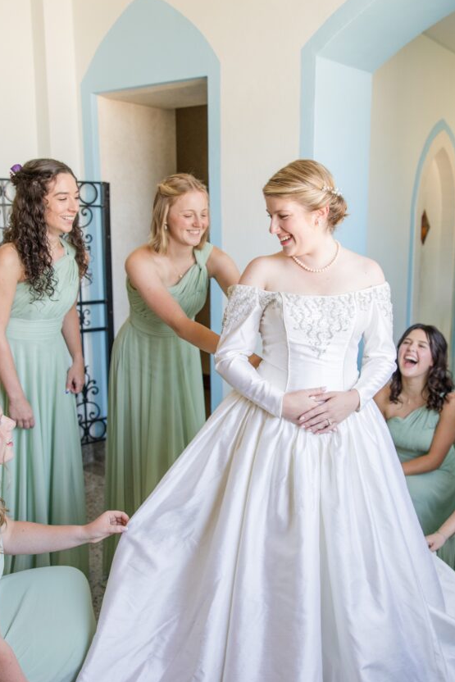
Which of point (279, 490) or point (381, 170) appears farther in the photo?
point (381, 170)

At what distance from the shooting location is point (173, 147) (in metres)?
5.19

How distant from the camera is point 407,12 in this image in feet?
10.8

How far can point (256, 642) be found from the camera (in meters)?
1.88

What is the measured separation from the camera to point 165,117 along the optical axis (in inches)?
200

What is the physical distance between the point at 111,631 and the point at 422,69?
482cm

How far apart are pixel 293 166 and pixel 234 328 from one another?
0.49 m

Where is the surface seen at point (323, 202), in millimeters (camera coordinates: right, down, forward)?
(271, -392, 1987)

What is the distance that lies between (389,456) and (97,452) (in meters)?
3.07

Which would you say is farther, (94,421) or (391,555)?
(94,421)

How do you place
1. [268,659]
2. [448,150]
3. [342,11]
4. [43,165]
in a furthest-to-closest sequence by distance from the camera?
[448,150], [342,11], [43,165], [268,659]

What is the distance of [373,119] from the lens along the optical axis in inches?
187

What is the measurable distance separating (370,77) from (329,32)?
57 centimetres

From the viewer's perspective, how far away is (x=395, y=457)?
2.13 metres

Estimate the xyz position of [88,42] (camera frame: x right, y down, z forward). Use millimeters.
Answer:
(-873, -1874, 4456)

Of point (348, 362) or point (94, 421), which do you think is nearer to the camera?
point (348, 362)

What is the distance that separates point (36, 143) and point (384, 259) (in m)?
2.51

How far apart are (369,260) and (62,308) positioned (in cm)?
128

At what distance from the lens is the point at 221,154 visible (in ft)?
12.5

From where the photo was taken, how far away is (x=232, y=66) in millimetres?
3699

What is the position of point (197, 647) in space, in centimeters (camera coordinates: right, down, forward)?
(-8, 84, 193)

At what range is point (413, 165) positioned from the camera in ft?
17.9

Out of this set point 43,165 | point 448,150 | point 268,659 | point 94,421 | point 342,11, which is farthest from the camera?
point 448,150
